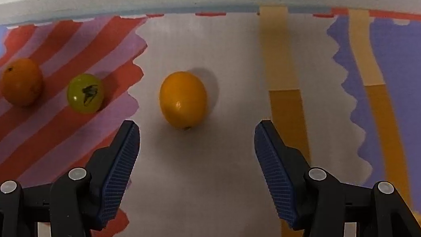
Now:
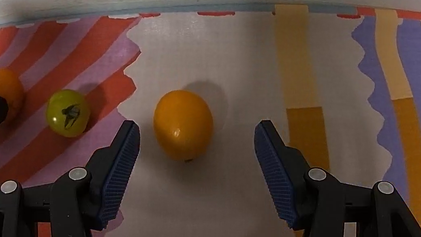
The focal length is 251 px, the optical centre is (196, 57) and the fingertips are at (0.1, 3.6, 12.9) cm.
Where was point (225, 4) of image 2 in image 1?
[218, 6]
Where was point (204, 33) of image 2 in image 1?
[200, 30]
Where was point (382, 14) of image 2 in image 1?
[355, 13]
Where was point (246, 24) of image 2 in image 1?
[235, 23]
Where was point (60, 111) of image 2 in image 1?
[80, 90]
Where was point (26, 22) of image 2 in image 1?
[44, 21]
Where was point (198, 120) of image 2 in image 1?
[195, 96]
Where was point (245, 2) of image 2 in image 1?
[235, 5]
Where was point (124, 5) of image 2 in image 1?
[133, 7]
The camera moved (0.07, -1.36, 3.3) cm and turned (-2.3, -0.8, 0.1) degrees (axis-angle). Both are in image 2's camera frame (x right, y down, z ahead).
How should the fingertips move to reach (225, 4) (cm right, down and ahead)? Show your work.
In image 1: (218, 6)
Lens distortion: small
Without the rotation = (218, 6) rotated by (2.3, 0.8, -0.1) degrees = (222, -5)
Disparity in y = -5 - 4 = -9 px, too small to triangulate
Depth ≈ 16.9 cm
Right of the camera = (x - centre x) * depth / focal length = (225 - 196) * 16.9 / 251 = 2.0 cm
Down from the camera = (y - centre y) * depth / focal length = (4 - 57) * 16.9 / 251 = -3.6 cm
From the fingertips = (right, down, depth) - fingertips = (2.0, -3.6, 16.9) - (0.1, 3.6, 12.9) = (1.9, -7.2, 4.0) cm
Between the fingers? no
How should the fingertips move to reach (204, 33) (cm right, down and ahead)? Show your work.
In image 1: (200, 30)
Lens distortion: small
Without the rotation = (200, 30) rotated by (2.3, 0.8, -0.1) degrees = (203, 20)
Disparity in y = 20 - 33 = -13 px
Pixels from centre = 20 - 57 = -37 px
Depth = (focal length * move down - pixels from centre * move ahead) / disparity = (251 * (-1.36) - (-37) * 3.3) / (-13) = (-341.36 - (-122.1)) / (-13) = -219.26 / (-13) = 16.9 cm
Right of the camera = (x - centre x) * depth / focal length = (204 - 196) * 16.9 / 251 = 0.5 cm
Down from the camera = (y - centre y) * depth / focal length = (33 - 57) * 16.9 / 251 = -1.6 cm
From the fingertips = (right, down, depth) - fingertips = (0.5, -1.6, 16.9) - (0.1, 3.6, 12.9) = (0.4, -5.2, 4.0) cm
Between the fingers? no
